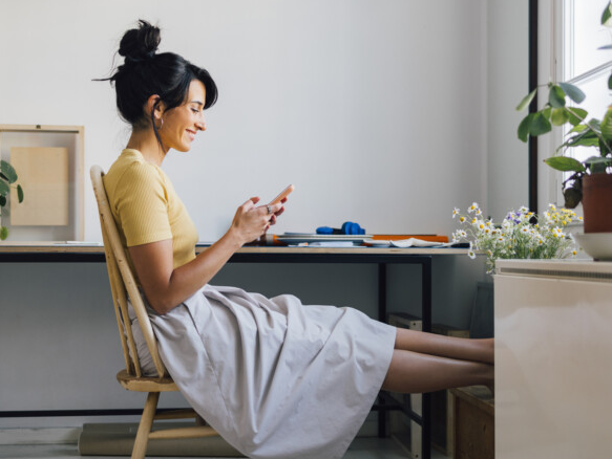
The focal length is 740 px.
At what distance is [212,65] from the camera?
115 inches

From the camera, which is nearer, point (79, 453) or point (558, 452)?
point (558, 452)

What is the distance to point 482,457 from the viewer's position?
1.90 meters

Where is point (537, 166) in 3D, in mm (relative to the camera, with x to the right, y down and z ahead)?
(819, -224, 2582)

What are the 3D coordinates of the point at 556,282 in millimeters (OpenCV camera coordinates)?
(371, 78, 1085)

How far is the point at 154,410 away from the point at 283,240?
829 millimetres

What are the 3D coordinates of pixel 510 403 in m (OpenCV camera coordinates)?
(0.35, 0.30, 1.28)

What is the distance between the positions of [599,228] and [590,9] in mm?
1437

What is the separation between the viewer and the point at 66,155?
2812 millimetres

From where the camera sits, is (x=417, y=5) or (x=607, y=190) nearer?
(x=607, y=190)

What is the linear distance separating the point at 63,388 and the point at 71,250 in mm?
758

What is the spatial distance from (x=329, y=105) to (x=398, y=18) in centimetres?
47

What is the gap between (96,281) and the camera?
9.49 ft

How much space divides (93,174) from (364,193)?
4.80 ft

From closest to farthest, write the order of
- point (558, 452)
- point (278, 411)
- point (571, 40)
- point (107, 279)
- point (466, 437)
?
point (558, 452), point (278, 411), point (466, 437), point (571, 40), point (107, 279)

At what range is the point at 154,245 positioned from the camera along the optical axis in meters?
1.68

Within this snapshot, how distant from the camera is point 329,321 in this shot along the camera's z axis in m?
1.81

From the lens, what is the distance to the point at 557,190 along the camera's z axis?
2437mm

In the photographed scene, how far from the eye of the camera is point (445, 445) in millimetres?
2643

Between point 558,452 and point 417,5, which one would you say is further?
point 417,5

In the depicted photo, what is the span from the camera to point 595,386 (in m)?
0.98

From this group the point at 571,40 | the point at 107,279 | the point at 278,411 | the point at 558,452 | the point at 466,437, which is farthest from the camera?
the point at 107,279

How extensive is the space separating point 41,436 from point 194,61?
5.14 feet
